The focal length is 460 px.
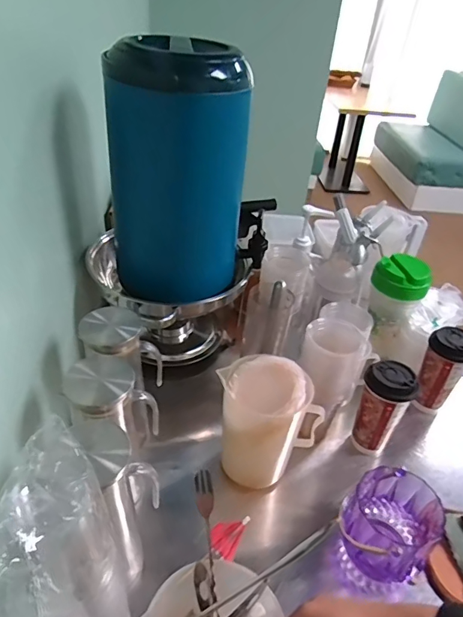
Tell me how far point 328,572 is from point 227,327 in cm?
58.2

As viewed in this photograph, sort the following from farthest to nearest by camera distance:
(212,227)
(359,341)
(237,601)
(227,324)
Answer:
1. (227,324)
2. (212,227)
3. (359,341)
4. (237,601)

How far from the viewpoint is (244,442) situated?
71.1 centimetres

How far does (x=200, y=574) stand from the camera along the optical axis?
468 millimetres

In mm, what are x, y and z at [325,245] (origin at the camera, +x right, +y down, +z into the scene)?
(285, -189, 1372)

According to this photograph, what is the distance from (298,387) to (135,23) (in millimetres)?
1776

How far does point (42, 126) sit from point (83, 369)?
356 millimetres

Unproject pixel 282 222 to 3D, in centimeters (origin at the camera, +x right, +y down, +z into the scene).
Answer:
(15.1, -25.6, 135.3)

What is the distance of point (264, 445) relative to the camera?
0.709 m

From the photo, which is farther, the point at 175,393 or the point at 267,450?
the point at 175,393

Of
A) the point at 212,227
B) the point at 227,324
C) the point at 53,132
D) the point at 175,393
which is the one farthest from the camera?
the point at 227,324

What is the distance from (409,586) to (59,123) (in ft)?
2.925

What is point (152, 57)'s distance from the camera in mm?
681

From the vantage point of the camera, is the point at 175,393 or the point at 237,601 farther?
the point at 175,393

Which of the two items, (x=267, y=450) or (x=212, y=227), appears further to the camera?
(x=212, y=227)

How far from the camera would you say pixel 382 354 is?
3.394 feet

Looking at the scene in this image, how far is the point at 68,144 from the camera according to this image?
2.603 ft

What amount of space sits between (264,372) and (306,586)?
325 mm

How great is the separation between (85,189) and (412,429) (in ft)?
2.677

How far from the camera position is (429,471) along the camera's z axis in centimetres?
83.3

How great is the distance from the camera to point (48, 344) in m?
0.713

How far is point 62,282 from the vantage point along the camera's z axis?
30.81 inches

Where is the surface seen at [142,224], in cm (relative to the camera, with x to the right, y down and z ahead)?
(-16.5, -15.7, 84.6)
